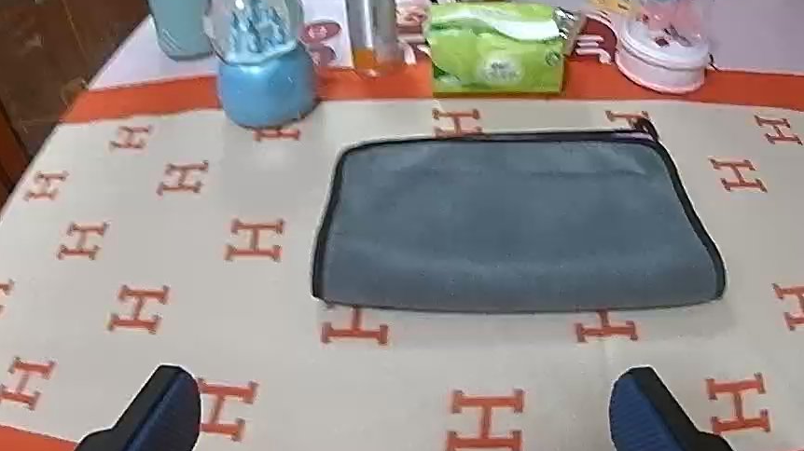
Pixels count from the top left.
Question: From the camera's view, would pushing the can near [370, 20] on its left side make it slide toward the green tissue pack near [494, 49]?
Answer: yes

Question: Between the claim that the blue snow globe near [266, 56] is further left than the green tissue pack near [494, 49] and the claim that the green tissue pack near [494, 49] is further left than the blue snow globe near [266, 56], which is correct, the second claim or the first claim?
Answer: the first claim

